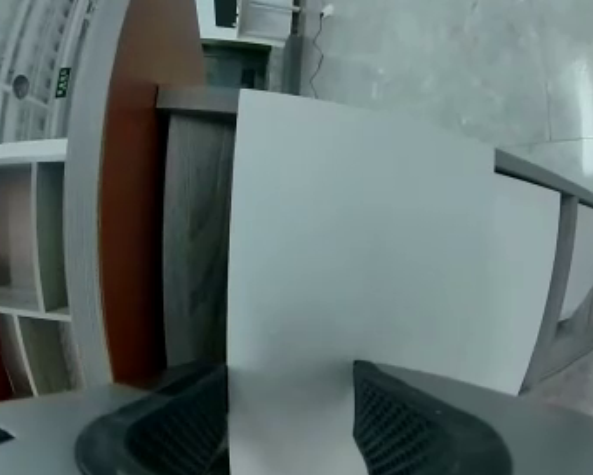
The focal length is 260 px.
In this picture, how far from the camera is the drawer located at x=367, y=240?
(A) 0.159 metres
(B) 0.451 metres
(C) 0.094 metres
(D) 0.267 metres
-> C
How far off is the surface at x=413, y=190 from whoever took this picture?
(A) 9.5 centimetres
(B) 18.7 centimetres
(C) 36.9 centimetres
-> A
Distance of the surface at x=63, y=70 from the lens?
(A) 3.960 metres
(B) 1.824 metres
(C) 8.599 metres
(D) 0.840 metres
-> B
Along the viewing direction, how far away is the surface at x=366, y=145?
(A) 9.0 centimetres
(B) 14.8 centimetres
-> A
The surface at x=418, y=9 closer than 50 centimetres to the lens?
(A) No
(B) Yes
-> A
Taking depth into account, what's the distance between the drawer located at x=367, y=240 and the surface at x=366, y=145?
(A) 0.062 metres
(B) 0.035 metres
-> B
